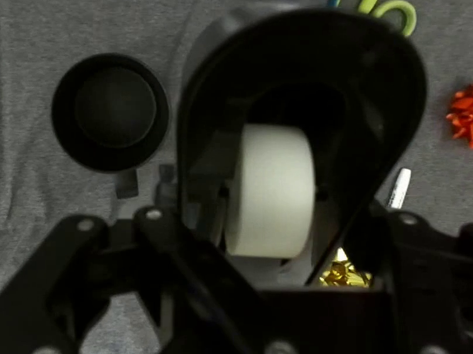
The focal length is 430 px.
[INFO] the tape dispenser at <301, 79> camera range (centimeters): 10.4
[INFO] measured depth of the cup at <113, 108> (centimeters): 38.0
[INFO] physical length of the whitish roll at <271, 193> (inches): 1.6
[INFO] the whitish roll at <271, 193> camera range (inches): 4.6
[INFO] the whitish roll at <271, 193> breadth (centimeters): 2.1
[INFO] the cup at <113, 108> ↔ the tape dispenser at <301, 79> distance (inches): 11.4
